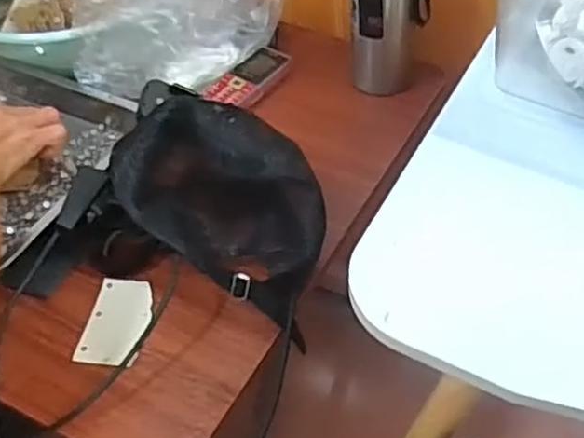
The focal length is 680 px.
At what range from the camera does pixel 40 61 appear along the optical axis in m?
0.852

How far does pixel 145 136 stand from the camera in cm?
58.6

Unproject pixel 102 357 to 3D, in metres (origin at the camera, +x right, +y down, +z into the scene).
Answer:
(-0.159, 0.118, 0.601)

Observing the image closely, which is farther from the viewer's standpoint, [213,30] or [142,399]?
[213,30]

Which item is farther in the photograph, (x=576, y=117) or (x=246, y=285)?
(x=246, y=285)

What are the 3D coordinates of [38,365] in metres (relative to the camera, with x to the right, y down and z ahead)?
(-0.211, 0.124, 0.598)

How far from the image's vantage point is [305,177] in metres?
0.617

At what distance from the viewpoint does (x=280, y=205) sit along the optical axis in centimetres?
64.1

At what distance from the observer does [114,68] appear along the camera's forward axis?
30.87 inches

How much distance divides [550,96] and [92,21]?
48.1 centimetres

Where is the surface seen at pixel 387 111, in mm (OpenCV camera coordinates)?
(113, -127, 805)

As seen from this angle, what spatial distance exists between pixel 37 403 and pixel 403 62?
0.511 m

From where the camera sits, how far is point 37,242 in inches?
24.96

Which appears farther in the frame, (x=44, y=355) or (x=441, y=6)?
(x=441, y=6)

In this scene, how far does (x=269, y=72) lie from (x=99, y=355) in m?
0.397

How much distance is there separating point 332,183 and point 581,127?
298 mm

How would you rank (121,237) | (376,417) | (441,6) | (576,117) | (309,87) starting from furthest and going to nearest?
(376,417), (309,87), (441,6), (121,237), (576,117)

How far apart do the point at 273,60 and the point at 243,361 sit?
0.406 m

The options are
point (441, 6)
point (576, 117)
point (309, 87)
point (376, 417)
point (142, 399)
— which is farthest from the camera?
point (376, 417)

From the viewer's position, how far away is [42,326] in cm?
62.7

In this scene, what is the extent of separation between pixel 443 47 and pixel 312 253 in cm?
31.5

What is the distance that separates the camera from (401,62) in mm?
782

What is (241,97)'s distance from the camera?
801mm
